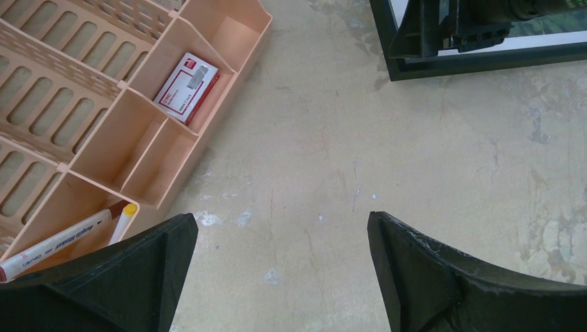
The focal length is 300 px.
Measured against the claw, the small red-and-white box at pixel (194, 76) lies left.
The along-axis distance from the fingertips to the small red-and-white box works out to 19.5 centimeters.
